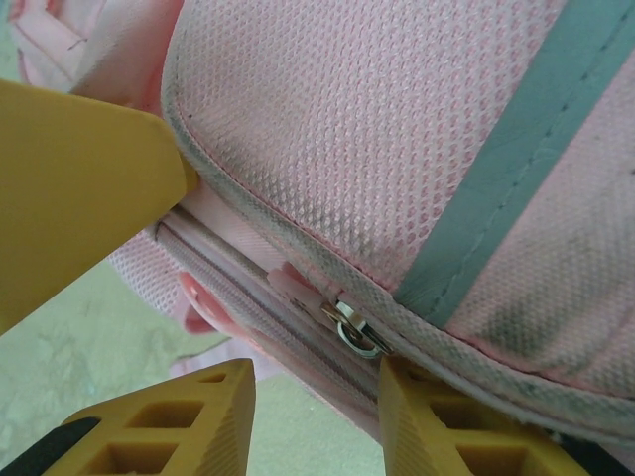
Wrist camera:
Along the camera's viewing axis, the student bag seen at (398, 120) is 2.9 inches out.
From where the picture was taken, pixel (618, 211) is about 2.4 inches away.
Along the camera's viewing axis, pixel (580, 349) is 2.5 inches out.
Between pixel (546, 435) and pixel (269, 167), the one that lies farther from the camera is pixel (269, 167).
distance from the student bag seen at (398, 120) to pixel (312, 225) is roughly 1.0 inches
Relative to the camera, pixel (513, 325) sits at a depth of 2.6 inches.
Measured in 3D, the distance from pixel (513, 325) to pixel (618, 211) is 1.0 inches.
Measured in 3D, the distance from pixel (269, 167) to pixel (580, 349) is 2.6 inches.
